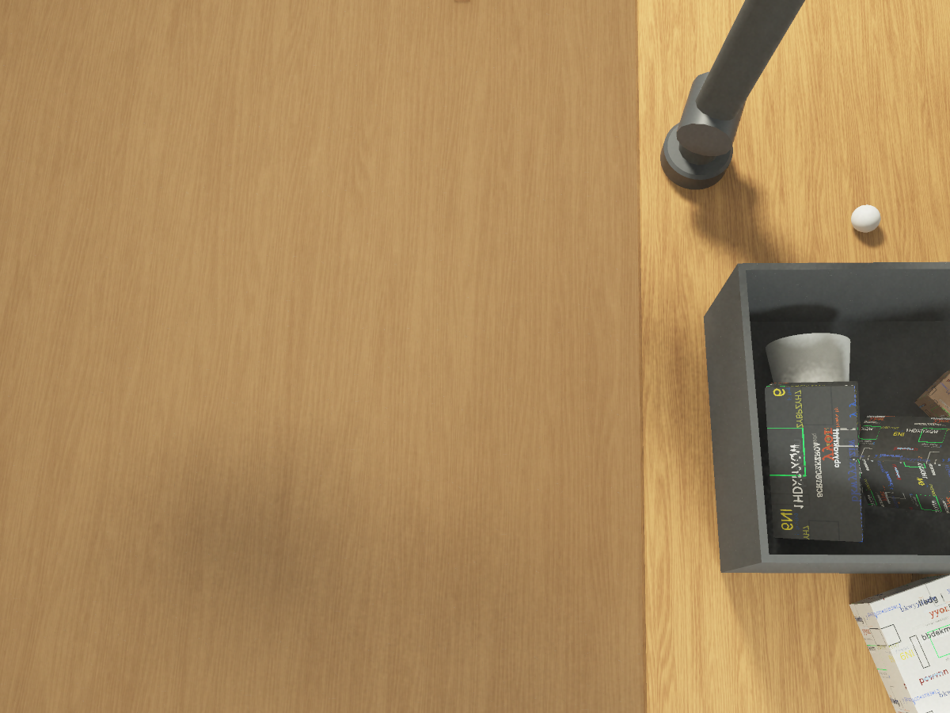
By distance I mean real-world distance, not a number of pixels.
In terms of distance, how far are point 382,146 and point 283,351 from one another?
52.5 centimetres

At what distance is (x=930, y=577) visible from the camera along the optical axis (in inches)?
38.81

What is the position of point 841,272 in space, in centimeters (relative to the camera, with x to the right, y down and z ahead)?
(37.6, -8.7, 94.1)

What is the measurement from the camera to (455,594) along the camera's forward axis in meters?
1.809

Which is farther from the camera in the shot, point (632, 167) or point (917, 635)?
point (632, 167)

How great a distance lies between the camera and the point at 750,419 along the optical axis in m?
0.894

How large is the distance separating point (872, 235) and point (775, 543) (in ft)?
1.321

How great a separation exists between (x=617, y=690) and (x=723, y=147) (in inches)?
44.14

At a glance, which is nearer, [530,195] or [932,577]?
[932,577]

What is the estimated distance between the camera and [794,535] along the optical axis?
0.969 metres

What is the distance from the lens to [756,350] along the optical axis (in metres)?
1.086

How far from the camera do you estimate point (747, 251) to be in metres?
1.126

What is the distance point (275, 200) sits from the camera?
6.772ft

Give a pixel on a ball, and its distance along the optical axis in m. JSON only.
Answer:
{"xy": [865, 219], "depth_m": 1.100}

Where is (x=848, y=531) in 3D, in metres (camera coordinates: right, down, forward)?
(0.385, 0.180, 0.944)

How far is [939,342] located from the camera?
1.081m

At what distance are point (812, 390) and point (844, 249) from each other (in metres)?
0.264

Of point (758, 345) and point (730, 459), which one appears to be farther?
point (758, 345)
